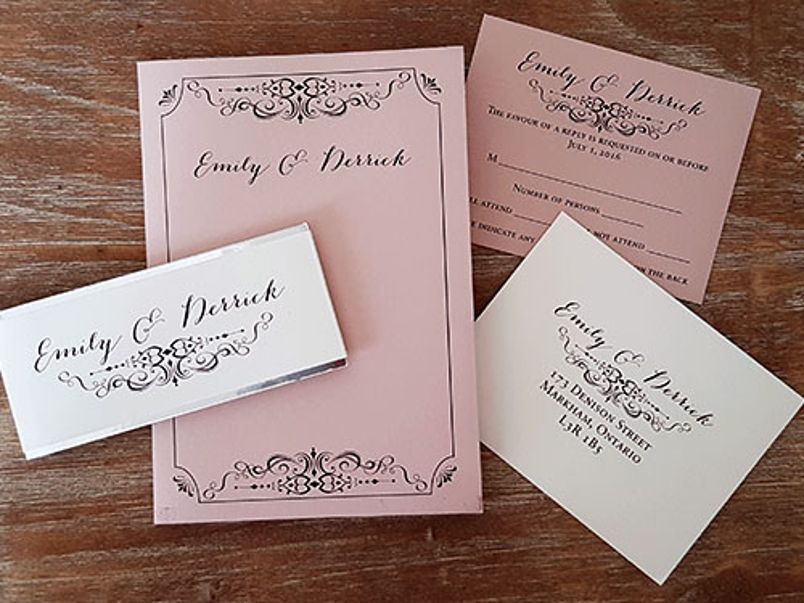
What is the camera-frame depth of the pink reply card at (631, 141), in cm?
24.5
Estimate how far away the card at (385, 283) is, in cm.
24.7
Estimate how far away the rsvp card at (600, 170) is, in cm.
24.5
